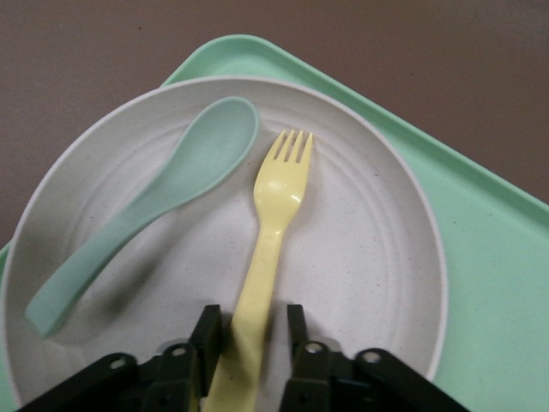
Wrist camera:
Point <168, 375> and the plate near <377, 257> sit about 11 centimeters from each other.
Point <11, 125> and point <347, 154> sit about 21 centimeters from each other.
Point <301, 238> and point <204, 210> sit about 5 centimeters from each other.
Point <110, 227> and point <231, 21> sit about 16 centimeters from each other.
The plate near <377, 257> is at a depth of 16 centimeters.
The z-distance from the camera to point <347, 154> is 18 centimeters.
